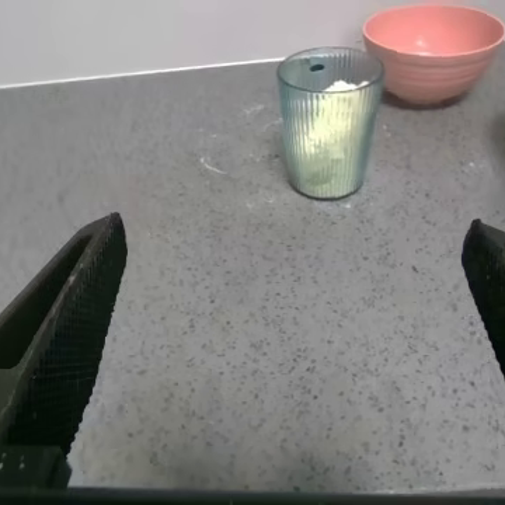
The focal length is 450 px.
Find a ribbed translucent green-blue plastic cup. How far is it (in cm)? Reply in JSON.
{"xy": [328, 111], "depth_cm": 34.3}
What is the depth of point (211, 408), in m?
0.282
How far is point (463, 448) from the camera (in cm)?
25.4
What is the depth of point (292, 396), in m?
0.284
